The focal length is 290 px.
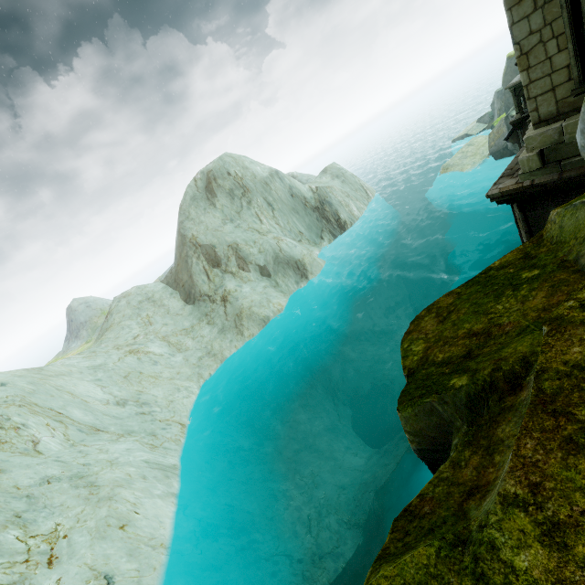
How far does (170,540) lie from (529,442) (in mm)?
14120

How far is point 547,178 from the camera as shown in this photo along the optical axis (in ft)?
23.6

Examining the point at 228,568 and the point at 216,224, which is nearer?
the point at 228,568

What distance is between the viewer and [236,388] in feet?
68.8

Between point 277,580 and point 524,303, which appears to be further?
point 277,580

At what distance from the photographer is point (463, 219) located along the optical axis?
28.1m

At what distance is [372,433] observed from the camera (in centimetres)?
1970

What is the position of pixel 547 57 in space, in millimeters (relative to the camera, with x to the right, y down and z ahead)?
(5494, -5080, 6312)

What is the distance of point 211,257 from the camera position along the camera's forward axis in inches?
1060

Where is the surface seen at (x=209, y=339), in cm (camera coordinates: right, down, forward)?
(-658, 375, 2328)

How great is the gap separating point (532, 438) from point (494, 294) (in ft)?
12.9

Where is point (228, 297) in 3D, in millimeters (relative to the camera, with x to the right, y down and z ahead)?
(-5358, 424, 24672)

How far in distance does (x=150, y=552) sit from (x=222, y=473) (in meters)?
4.89

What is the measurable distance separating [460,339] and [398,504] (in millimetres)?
10049

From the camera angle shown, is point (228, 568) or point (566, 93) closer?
point (566, 93)

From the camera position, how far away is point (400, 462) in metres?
13.2

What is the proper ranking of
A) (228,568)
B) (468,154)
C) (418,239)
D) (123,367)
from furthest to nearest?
(418,239), (468,154), (123,367), (228,568)

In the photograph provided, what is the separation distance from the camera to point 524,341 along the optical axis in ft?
11.6

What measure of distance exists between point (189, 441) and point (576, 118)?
19.8 metres

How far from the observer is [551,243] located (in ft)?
17.8

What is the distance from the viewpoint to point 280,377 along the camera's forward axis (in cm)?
2153

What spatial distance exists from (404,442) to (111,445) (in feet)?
48.1

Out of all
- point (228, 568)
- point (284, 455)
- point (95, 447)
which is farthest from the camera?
point (284, 455)
